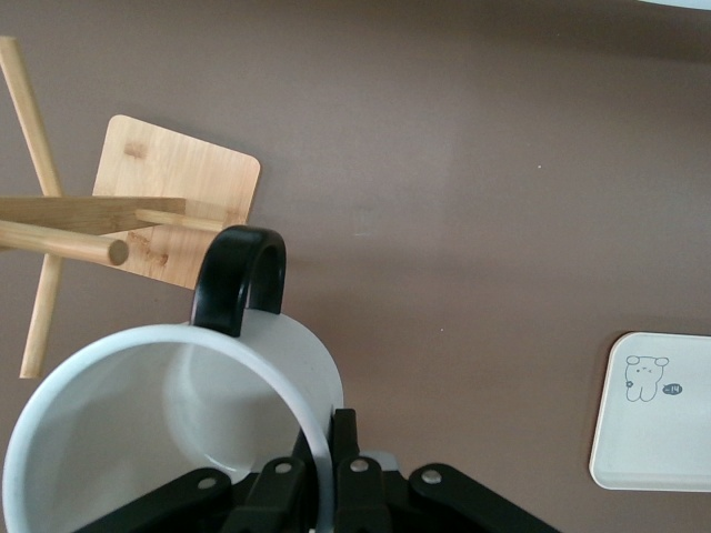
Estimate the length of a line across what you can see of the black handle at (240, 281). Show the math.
True size ≈ 3.9 cm
Edges: (232, 335), (249, 226)
Apparent size = √((249 − 232)² + (335 − 226)²) = 110 px
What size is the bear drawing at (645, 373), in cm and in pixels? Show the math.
True size ≈ 6.0 cm
Edges: (644, 401), (647, 356)
Apparent size = √((647 − 644)² + (401 − 356)²) = 45 px
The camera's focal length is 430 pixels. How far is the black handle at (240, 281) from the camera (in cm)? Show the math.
Depth = focal length × true size / apparent size = 430 × 3.9 / 110 = 15.2 cm
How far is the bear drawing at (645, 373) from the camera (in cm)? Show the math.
Depth = focal length × true size / apparent size = 430 × 6.0 / 45 = 57.3 cm
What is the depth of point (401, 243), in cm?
50.0
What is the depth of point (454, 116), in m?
0.483
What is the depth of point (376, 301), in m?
0.508
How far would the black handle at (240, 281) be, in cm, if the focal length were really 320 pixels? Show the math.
Depth = focal length × true size / apparent size = 320 × 3.9 / 110 = 11.3 cm
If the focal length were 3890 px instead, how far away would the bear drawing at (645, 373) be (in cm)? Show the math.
Depth = focal length × true size / apparent size = 3890 × 6.0 / 45 = 518.7 cm
